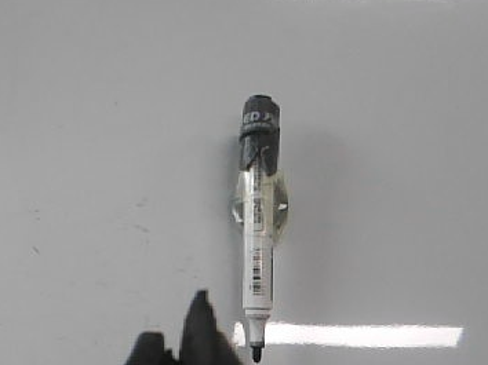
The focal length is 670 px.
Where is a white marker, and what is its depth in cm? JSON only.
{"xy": [261, 193], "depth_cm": 34.2}
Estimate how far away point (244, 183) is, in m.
0.347
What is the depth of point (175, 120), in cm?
37.7
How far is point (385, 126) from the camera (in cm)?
37.5
